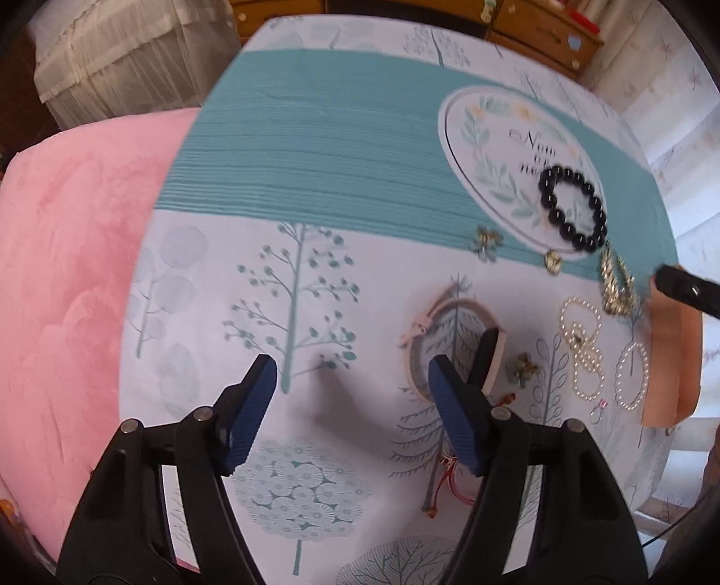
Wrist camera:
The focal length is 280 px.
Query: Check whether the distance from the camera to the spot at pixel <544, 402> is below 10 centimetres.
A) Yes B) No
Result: B) No
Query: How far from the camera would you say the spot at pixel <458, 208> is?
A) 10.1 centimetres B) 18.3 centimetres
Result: B) 18.3 centimetres
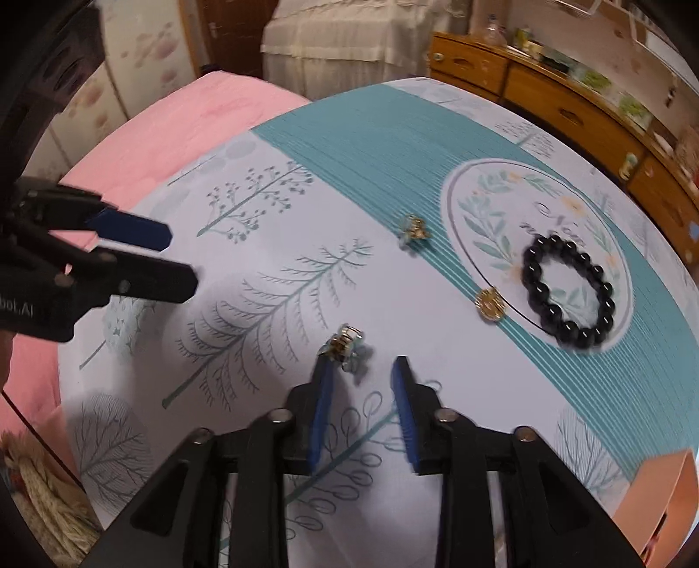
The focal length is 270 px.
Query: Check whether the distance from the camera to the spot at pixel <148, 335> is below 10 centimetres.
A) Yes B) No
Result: B) No
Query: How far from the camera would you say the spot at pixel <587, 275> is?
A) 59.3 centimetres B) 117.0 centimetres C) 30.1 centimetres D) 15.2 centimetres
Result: D) 15.2 centimetres
